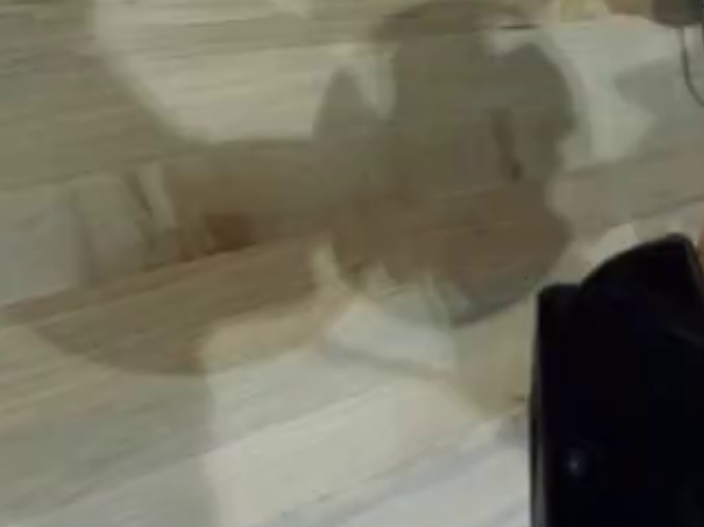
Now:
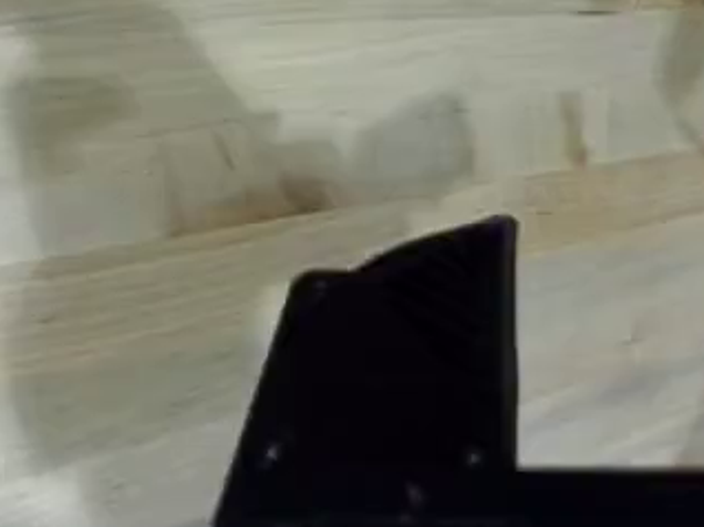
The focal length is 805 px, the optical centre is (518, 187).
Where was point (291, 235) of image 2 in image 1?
[214, 275]
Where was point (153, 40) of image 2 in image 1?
[55, 82]
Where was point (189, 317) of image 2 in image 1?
[112, 368]
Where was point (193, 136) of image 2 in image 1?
[105, 178]
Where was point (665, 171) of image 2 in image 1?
[601, 181]
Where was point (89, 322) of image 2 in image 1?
[2, 381]
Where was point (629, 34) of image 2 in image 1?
[556, 46]
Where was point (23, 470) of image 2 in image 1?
out of view
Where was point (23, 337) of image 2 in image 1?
out of view
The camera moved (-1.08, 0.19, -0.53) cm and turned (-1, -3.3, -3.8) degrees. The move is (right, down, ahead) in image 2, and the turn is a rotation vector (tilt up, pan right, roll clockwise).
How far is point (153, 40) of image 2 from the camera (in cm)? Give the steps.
Match in image 1: (55, 82)
Lens distortion: small
Without the rotation = (55, 82) rotated by (1, 3.3, 3.8) degrees = (122, 43)
Parallax in x = 122 - 153 = -31 px
Pixels from centre = 122 - 518 = -396 px
Depth = (focal length * move right - pixels from centre * move ahead) / parallax = (805 * (-1.08) - (-396) * (-0.53)) / (-31) = (-869.4 - 209.88) / (-31) = -1079.28 / (-31) = 34.8 cm
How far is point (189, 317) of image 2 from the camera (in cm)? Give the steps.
Match in image 1: (112, 368)
Lens distortion: small
Without the rotation = (112, 368) rotated by (1, 3.3, 3.8) degrees = (160, 324)
Parallax in x = 160 - 189 = -29 px
Pixels from centre = 160 - 518 = -358 px
Depth = (focal length * move right - pixels from centre * move ahead) / parallax = (805 * (-1.08) - (-358) * (-0.53)) / (-29) = (-869.4 - 189.74) / (-29) = -1059.14 / (-29) = 36.5 cm
